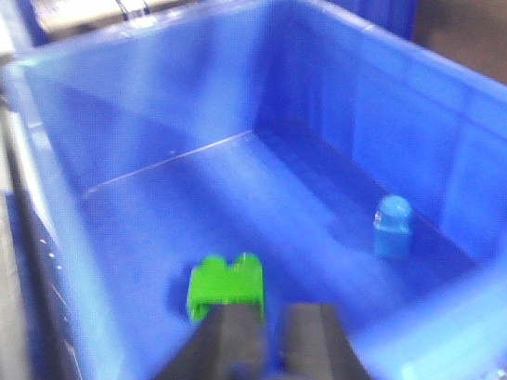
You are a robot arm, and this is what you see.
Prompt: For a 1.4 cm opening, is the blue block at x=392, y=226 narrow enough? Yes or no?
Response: No.

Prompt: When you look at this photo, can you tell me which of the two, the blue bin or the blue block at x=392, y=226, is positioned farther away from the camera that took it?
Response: blue block

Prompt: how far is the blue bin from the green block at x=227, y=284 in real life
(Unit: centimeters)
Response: 25.0

